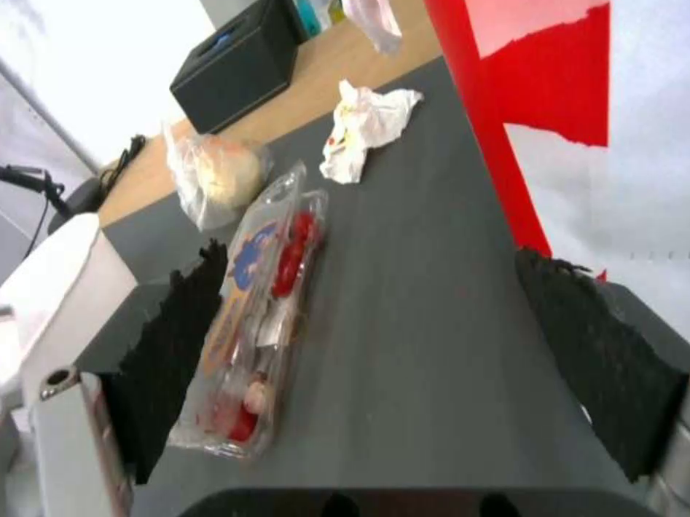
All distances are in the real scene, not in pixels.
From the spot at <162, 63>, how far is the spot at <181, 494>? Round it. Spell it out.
twenty-nine inches
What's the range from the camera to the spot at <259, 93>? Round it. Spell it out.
twenty-five inches
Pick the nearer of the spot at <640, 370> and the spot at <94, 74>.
the spot at <640, 370>
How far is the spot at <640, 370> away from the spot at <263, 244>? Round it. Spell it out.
twelve inches
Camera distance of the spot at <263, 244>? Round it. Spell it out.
thirteen inches
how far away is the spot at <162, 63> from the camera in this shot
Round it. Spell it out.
thirty-one inches
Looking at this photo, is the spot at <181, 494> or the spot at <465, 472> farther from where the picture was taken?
the spot at <181, 494>
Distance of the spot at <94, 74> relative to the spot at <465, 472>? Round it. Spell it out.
forty inches
